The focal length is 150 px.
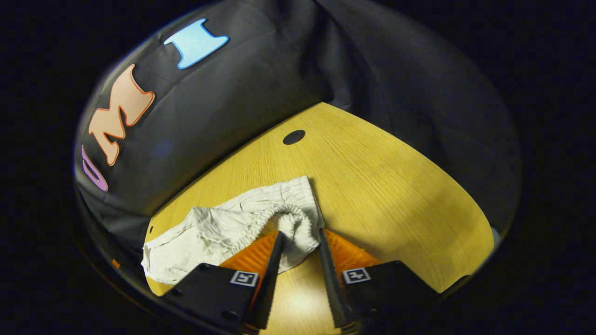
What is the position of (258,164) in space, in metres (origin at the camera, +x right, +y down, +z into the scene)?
(-0.084, -0.017, 0.307)

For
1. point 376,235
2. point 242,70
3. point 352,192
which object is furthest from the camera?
point 242,70

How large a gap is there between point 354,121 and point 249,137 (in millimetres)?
309

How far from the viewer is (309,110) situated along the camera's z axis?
419 mm

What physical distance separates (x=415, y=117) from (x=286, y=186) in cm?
52.8

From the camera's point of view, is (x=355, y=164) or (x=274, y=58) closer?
(x=355, y=164)

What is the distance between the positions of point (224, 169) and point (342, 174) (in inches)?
12.50

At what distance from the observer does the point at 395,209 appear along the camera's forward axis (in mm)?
126

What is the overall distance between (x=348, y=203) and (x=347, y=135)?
14.8 cm

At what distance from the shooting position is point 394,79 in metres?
0.330

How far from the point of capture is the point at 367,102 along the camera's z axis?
0.469 metres

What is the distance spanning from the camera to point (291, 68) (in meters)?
0.336

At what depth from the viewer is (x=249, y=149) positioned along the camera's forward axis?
1.289 ft

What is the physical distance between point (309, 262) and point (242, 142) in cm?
41.8

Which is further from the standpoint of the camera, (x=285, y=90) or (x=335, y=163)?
(x=285, y=90)

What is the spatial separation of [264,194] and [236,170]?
160mm

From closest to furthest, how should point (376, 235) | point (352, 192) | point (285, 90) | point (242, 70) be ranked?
point (376, 235), point (352, 192), point (242, 70), point (285, 90)

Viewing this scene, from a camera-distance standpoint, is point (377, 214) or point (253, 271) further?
point (377, 214)

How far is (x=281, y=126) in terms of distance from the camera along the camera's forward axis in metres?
0.410

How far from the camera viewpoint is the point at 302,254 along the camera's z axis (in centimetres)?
11.8

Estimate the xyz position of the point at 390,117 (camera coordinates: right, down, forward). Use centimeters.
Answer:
(36.4, -24.3, 48.1)

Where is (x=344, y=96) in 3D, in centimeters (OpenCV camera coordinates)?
(15.5, -29.0, 43.5)

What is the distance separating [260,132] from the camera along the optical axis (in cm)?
43.9
